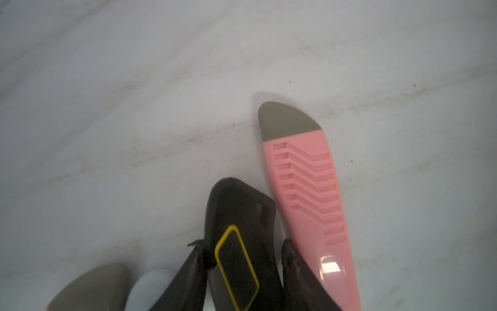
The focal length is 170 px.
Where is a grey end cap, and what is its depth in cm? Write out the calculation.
Location: (283, 121)
Endpoints: (285, 104), (292, 135)
Span in the image = sqrt((292 - 285)**2 + (135 - 104)**2) = 32 px
Physical span ~ 1.8 cm
Depth = focal length * physical span / span in the image = 170 * 1.8 / 32 = 9.6 cm
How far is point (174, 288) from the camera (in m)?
0.064
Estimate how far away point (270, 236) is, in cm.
8.1
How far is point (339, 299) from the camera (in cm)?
8.5
